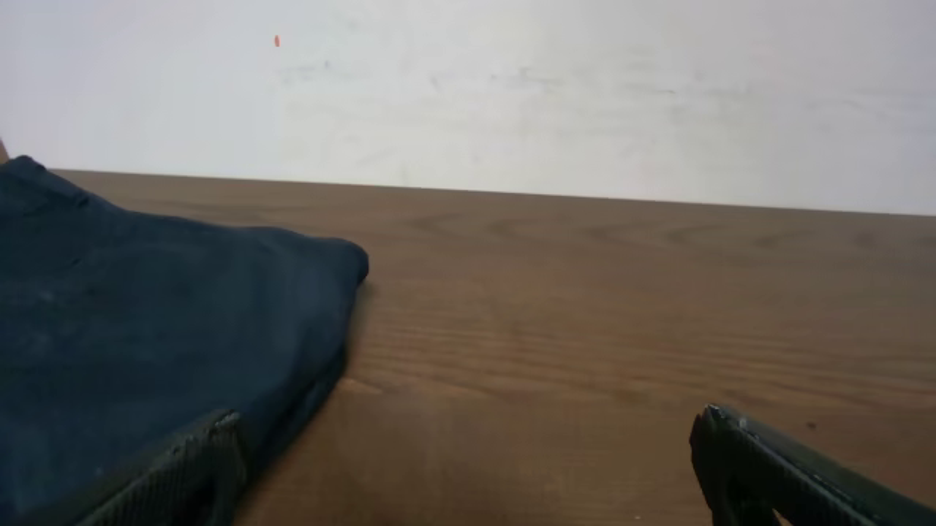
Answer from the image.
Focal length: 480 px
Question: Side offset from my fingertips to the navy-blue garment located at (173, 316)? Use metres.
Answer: 0.157 left

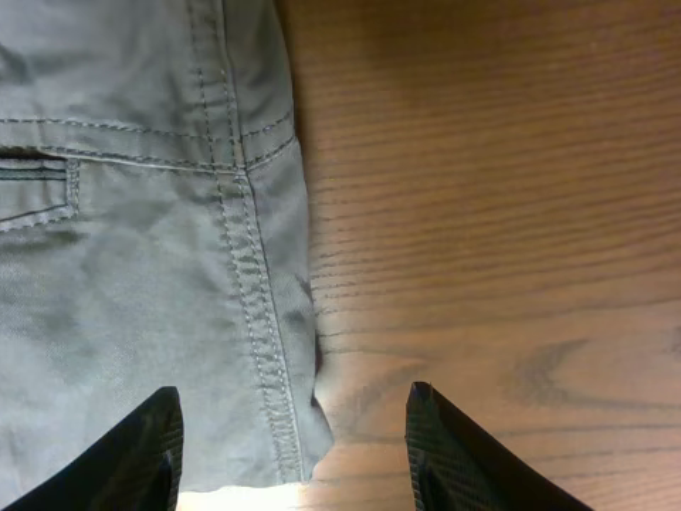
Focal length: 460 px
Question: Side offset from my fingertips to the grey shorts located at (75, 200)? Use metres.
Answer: 0.079 left

